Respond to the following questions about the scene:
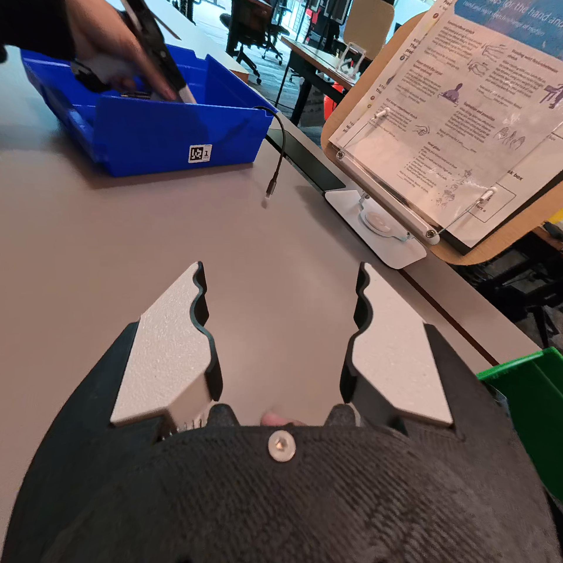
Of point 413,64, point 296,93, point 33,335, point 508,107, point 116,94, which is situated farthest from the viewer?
point 296,93

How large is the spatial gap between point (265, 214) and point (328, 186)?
0.751 ft

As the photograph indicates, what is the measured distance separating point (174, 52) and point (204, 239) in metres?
0.378

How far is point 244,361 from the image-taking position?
0.241 metres

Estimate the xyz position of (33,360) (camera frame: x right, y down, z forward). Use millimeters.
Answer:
(-192, 61, 183)

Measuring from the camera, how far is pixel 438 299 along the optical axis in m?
0.438

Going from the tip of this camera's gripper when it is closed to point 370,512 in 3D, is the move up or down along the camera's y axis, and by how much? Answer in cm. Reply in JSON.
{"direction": "down", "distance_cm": 5.5}

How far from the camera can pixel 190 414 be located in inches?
2.67

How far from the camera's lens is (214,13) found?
4018mm

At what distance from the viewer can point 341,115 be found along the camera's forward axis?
0.405 meters

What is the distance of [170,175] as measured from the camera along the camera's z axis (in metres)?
0.370

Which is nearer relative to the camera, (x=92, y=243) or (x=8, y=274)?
(x=8, y=274)

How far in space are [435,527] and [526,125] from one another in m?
0.455

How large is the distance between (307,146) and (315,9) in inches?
103.98

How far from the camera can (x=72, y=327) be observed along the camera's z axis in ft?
0.673

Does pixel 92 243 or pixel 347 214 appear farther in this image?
pixel 347 214

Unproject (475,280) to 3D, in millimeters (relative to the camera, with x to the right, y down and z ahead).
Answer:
(1696, -9, 2065)

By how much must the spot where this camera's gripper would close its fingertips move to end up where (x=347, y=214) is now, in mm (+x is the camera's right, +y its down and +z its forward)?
(140, -127, 344)

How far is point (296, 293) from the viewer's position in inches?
12.65

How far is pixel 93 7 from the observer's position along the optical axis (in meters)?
0.256

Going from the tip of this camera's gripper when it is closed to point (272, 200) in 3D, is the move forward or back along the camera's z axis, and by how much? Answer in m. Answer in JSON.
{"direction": "forward", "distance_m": 0.281}

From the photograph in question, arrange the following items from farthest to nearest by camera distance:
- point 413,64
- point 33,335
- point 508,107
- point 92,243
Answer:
point 413,64, point 508,107, point 92,243, point 33,335

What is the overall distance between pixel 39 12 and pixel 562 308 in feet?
12.646

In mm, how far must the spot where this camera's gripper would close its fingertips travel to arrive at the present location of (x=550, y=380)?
360

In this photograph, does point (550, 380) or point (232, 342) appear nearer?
point (232, 342)

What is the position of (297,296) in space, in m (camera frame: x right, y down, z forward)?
(0.021, 0.020, 0.318)

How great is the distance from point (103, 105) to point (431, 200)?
16.65 inches
